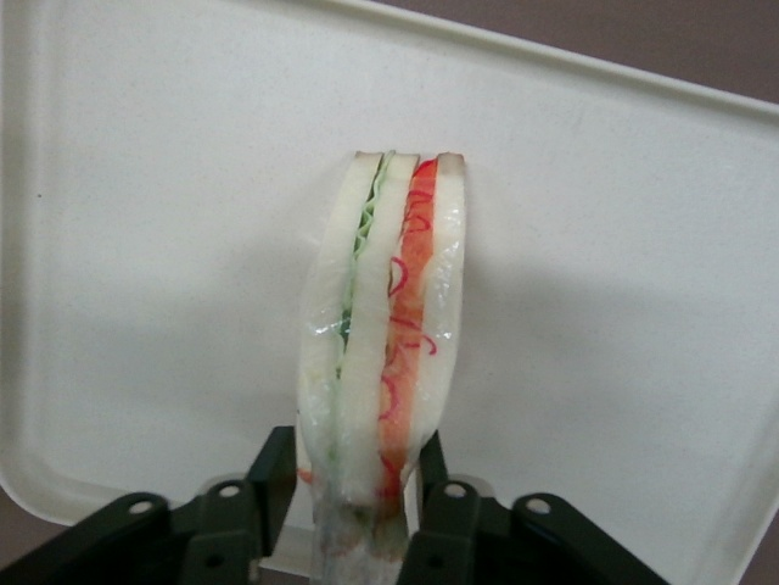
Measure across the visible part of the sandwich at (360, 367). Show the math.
Actual span ≈ 4.7 cm
Edge pixels: (298, 363), (453, 373)
Span in the image = √((453 - 298)² + (373 - 363)²) = 155 px
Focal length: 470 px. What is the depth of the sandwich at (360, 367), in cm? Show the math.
Distance from the camera = focal length · actual span / span in the image = 470 · 4.7 / 155 = 14.3 cm
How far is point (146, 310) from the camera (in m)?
0.222
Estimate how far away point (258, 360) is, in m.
0.227
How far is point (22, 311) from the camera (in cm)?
22.3
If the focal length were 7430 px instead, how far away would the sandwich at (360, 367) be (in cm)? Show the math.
Distance from the camera = focal length · actual span / span in the image = 7430 · 4.7 / 155 = 225.3 cm
